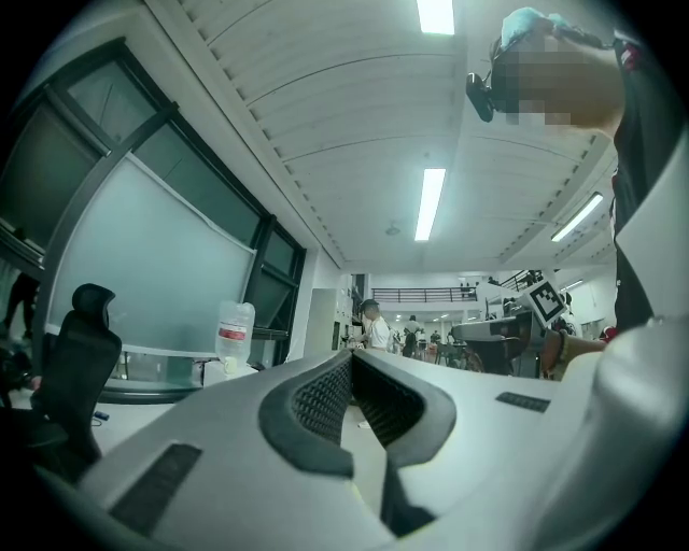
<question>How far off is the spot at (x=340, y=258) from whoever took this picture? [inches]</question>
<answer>About 148.6 inches from the camera.</answer>
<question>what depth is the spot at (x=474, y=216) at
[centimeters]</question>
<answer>Around 203.4 centimeters.</answer>
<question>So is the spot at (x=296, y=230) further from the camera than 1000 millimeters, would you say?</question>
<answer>yes</answer>
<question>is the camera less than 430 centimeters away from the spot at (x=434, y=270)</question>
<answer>yes</answer>
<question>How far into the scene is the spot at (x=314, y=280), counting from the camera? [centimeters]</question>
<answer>Around 269.2 centimeters.</answer>
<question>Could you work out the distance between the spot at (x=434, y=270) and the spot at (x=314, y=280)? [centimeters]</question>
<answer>I get 256.9 centimeters.</answer>
